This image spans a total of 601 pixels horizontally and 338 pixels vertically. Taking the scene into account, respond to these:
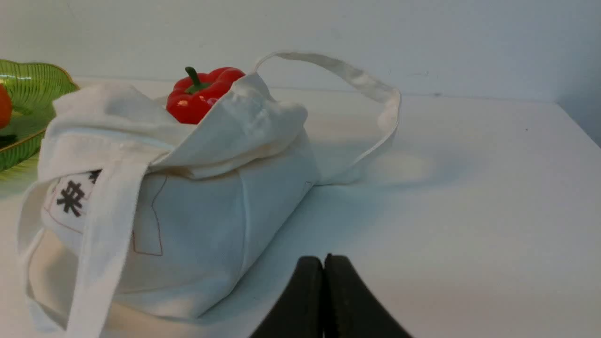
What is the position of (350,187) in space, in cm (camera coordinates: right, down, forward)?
(4.6, 1.7, 39.0)

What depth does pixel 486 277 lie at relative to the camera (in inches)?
11.88

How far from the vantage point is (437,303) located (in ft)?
0.920

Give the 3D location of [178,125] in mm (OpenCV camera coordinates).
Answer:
(-72, -26, 252)

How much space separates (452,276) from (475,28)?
1.179ft

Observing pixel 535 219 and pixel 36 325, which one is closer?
pixel 36 325

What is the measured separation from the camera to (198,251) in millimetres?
246

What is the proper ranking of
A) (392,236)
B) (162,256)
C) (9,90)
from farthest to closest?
(9,90), (392,236), (162,256)

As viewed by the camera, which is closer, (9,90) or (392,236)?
(392,236)

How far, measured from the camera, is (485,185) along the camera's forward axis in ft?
1.304

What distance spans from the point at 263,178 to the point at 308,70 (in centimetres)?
31.4

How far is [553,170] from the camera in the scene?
423 millimetres

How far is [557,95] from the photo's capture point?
58.0 cm

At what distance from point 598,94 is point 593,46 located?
0.076m

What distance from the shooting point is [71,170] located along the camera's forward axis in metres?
0.231

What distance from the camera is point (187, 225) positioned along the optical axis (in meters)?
0.242

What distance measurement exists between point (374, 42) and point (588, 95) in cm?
30.5

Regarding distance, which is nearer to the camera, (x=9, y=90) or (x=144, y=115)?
(x=144, y=115)

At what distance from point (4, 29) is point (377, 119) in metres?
0.481

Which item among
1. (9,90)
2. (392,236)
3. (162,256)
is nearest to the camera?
(162,256)

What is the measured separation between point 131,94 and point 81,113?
1.20 inches

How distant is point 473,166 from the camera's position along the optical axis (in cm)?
42.4

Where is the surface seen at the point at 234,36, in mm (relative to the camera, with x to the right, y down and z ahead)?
(-84, -169, 546)
